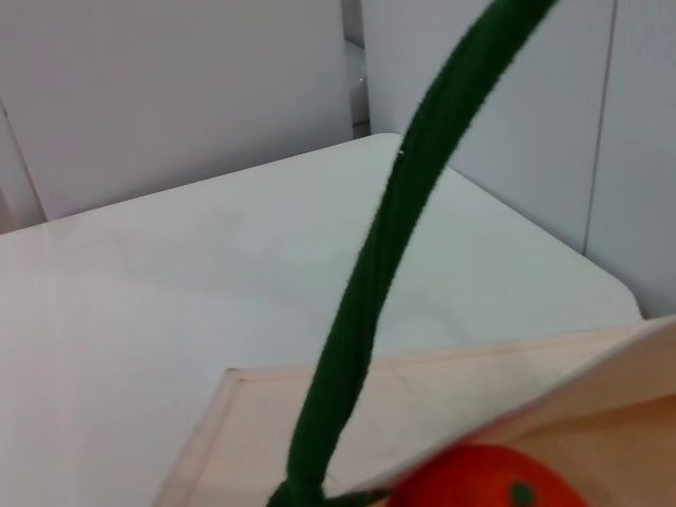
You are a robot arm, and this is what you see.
(1) Give an estimate of the distance between the surface at (232, 67) and the surface at (451, 398).
A) 50 centimeters
B) 15 centimeters
C) 27 centimeters
Solution: A) 50 centimeters
(2) Measured from the camera, is the surface at (451, 398) farther than the surface at (232, 67)?
A) No
B) Yes
Solution: A) No
(3) camera to the surface at (539, 375) distance pls
A) 185 centimeters
B) 41 centimeters
C) 87 centimeters
Solution: B) 41 centimeters
